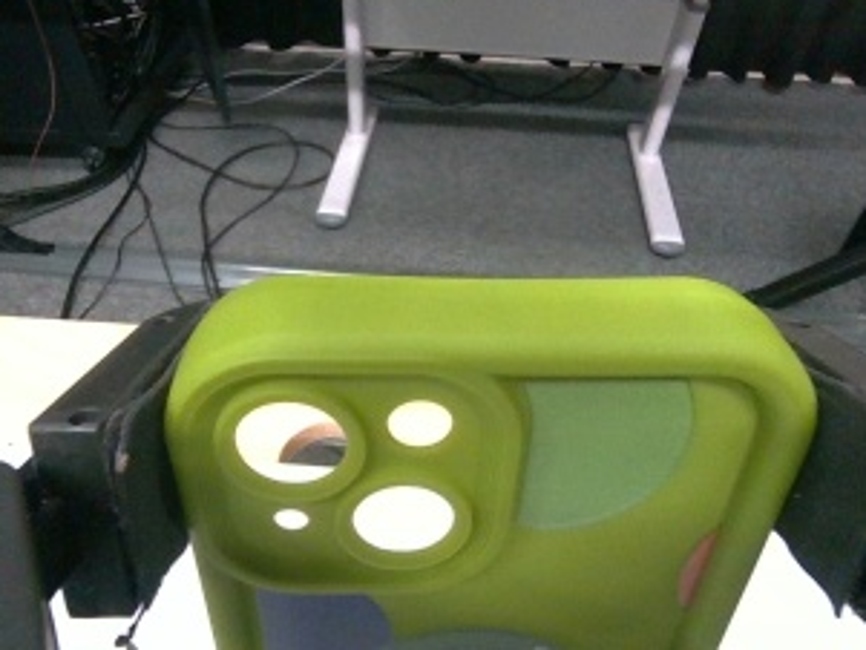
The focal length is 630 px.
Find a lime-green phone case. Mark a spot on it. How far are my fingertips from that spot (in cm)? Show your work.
Where the fingertips would meet: at (453, 340), depth: about 11.2 cm
Lime-green phone case: at (487, 458), depth: about 7.3 cm
Ahead = object depth - fingertip depth = 7.3 - 11.2 = -3.9 cm
Right of the fingertips: about 0.1 cm
Down from the fingertips: about 1.2 cm
Total distance = sqrt(ahead^2 + right^2 + down^2) = sqrt((-3.9)^2 + 0.1^2 + 1.2^2) = 4.1 cm
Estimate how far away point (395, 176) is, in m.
1.566
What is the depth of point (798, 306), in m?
1.293
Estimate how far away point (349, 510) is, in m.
0.076
